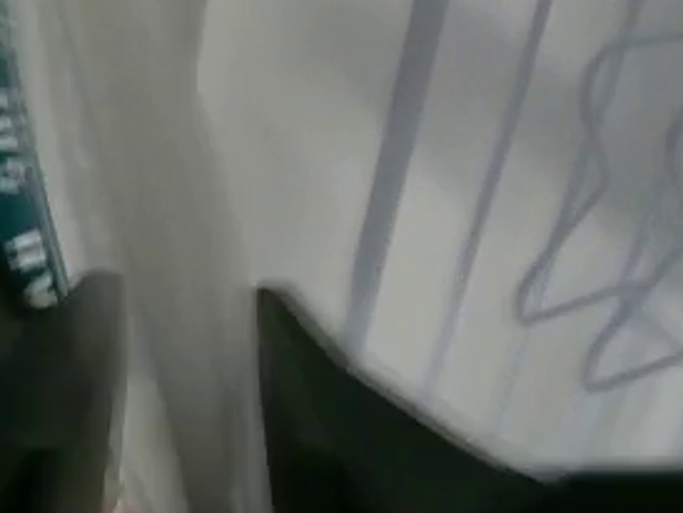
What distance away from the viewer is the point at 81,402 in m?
0.096

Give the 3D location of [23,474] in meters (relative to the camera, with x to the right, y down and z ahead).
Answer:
(-0.024, 0.017, 0.075)

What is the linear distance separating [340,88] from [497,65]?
0.131 m

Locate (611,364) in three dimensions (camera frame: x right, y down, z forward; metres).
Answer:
(0.094, 0.037, 0.369)

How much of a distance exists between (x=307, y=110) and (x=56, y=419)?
1.553ft

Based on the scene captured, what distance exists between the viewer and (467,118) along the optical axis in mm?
425

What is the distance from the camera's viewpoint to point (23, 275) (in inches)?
9.02

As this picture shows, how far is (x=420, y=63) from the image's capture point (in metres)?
0.451

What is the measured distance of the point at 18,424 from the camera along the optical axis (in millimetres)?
87

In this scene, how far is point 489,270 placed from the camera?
422 millimetres

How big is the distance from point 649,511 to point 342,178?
49.2cm

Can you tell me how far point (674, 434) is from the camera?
348 millimetres

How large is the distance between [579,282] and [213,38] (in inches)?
14.71

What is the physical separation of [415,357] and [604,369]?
0.121 meters

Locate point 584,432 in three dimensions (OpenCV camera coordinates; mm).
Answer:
(87, 63, 385)

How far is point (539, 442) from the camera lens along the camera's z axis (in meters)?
0.406

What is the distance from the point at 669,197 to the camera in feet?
1.112
